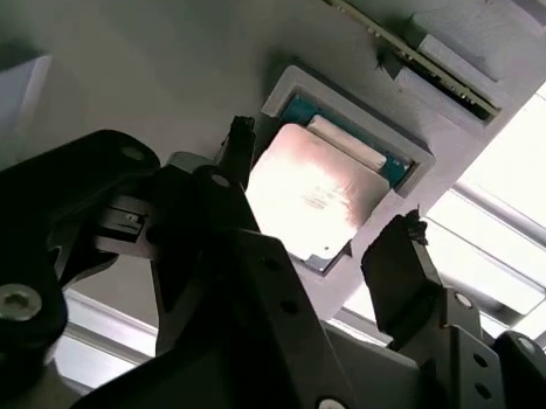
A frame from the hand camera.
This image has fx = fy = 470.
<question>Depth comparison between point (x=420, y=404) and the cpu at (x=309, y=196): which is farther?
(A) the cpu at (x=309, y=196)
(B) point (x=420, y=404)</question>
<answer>A</answer>
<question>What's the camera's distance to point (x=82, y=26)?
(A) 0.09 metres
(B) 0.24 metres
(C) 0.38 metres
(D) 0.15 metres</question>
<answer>D</answer>
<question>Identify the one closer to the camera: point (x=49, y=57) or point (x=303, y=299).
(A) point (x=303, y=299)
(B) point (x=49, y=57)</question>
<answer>A</answer>
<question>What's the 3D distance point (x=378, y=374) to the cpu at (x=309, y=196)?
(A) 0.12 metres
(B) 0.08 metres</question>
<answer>B</answer>
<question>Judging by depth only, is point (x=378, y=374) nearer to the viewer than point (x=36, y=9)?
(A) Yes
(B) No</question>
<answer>A</answer>
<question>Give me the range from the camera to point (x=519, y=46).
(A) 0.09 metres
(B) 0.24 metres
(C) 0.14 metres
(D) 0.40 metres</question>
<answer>C</answer>
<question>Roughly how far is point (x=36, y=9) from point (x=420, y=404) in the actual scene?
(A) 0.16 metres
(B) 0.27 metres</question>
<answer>A</answer>
